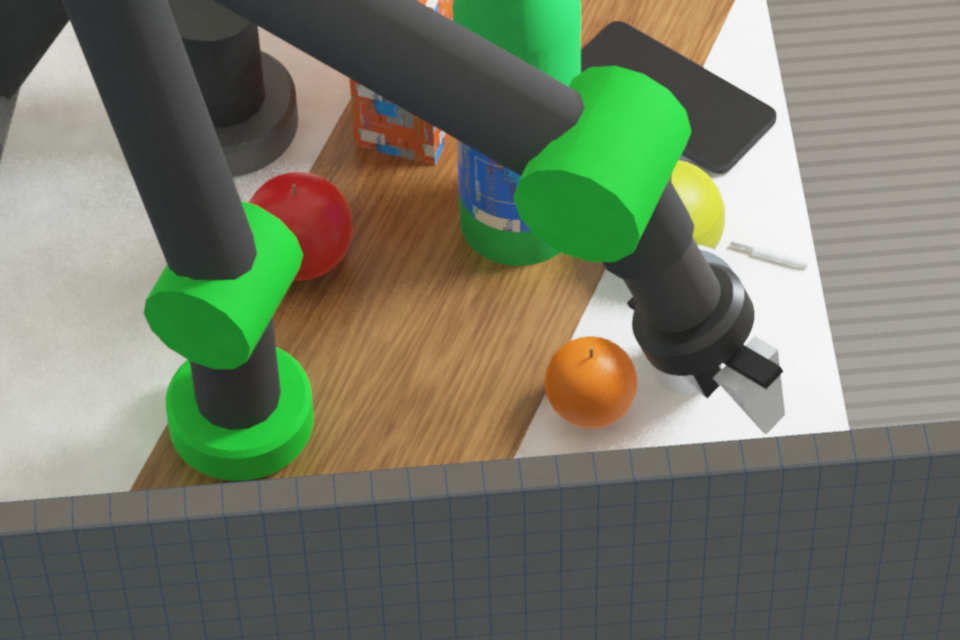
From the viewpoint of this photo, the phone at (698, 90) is 2.53 m away.
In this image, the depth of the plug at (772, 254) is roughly 2.43 m.
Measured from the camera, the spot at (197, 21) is 2.37 m away.
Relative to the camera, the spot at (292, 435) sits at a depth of 2.31 m.
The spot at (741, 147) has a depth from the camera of 2.49 m.
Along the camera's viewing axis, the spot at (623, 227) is 1.91 m out.
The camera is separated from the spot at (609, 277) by 2.43 m.
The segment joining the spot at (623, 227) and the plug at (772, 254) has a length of 0.54 m.
